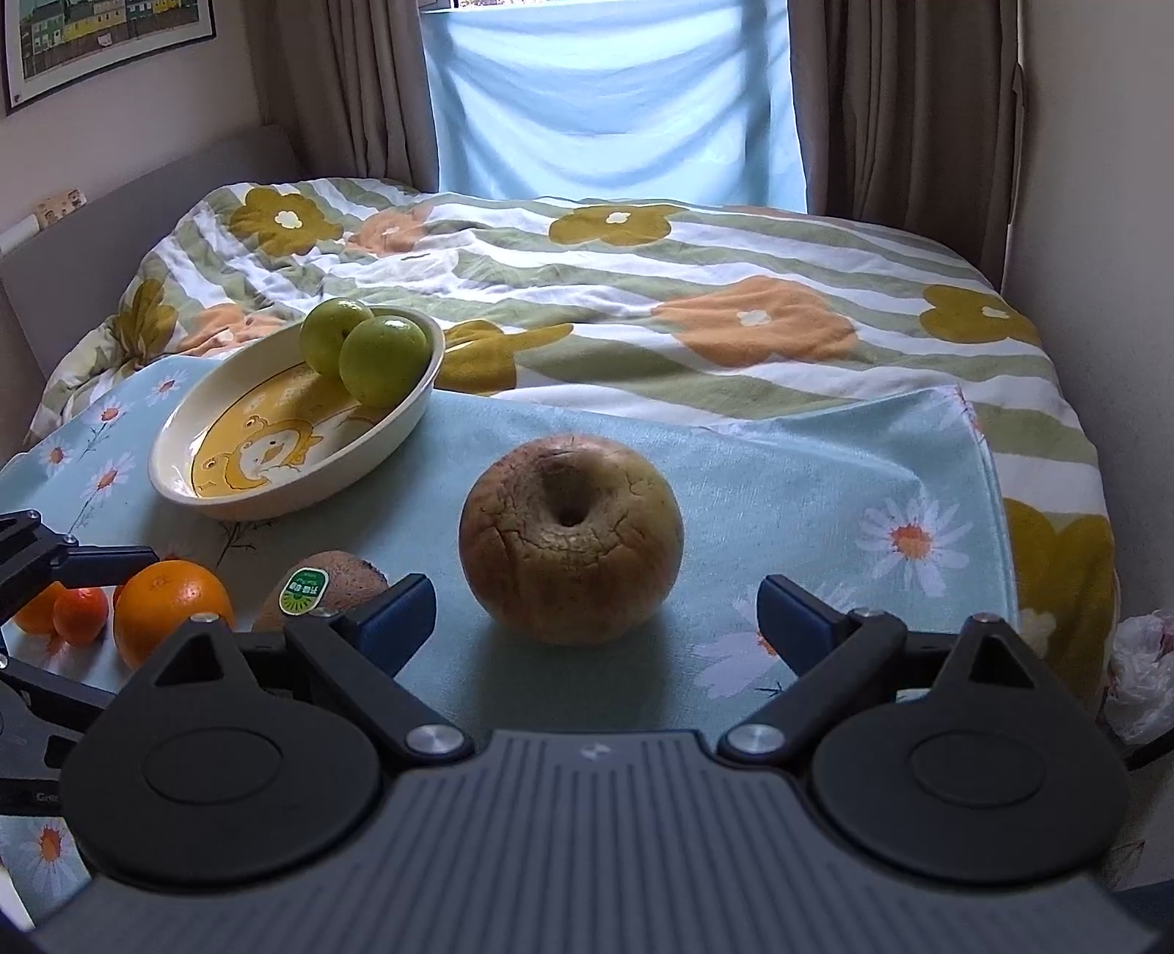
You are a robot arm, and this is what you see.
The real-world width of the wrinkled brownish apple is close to 7 centimetres.
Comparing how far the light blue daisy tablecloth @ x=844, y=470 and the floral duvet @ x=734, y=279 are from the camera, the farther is the floral duvet.
